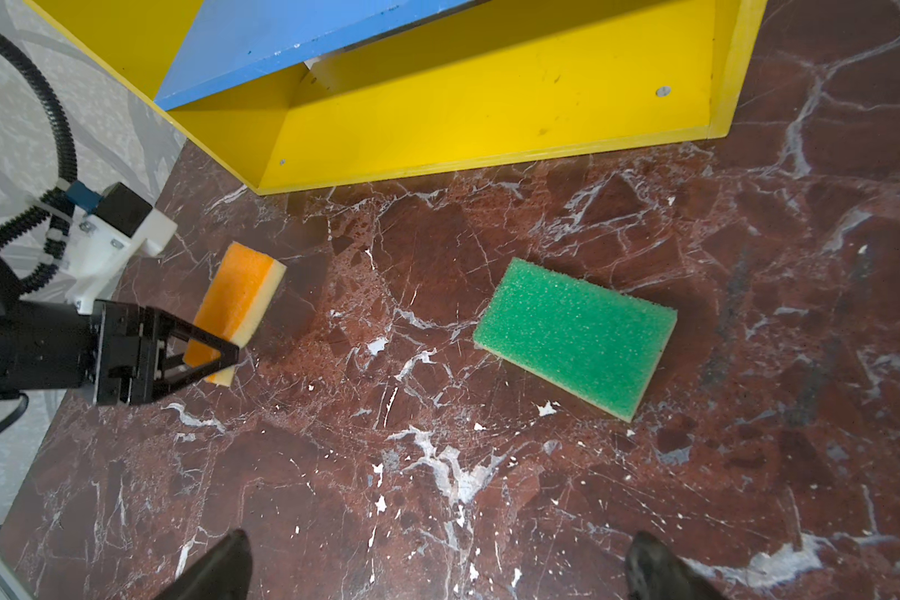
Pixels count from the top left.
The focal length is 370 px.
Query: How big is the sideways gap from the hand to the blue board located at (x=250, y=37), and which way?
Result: 165mm to the left
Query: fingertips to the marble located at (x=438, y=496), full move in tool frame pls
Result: 1mm to the right / 132mm down / 131mm forward
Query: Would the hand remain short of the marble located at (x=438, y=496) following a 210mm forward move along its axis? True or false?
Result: False
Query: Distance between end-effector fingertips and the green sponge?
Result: 184mm
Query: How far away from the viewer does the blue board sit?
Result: 327mm
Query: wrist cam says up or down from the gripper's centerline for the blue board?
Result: Up
